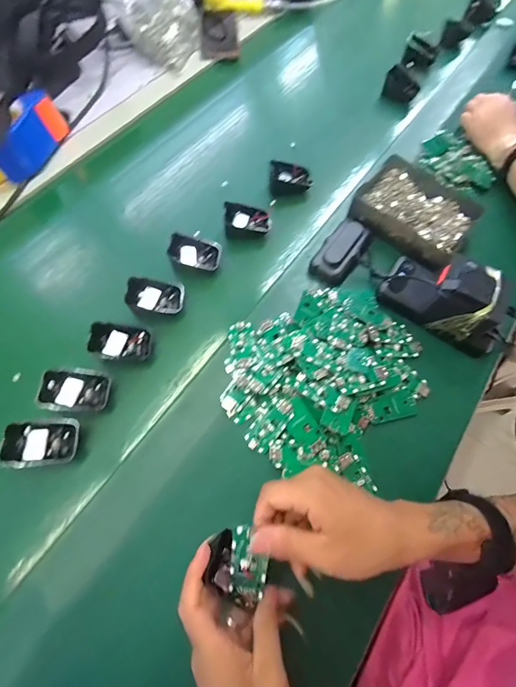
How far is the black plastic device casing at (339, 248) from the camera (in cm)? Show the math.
Endpoints: (361, 224), (320, 282)
Physical span: about 10.0 cm
Span in the image = sqrt((361 - 320)^2 + (282 - 224)^2) = 71 px
Focal length: about 340 px
Distance from the camera = focal length * physical span / span in the image = 340 * 10.0 / 71 = 47.9 cm
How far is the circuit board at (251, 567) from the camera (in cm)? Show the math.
Endpoints: (251, 527), (244, 608)
Physical span: about 6.7 cm
Span in the image = sqrt((251 - 244)^2 + (608 - 527)^2) = 81 px
Distance from the camera = focal length * physical span / span in the image = 340 * 6.7 / 81 = 28.1 cm
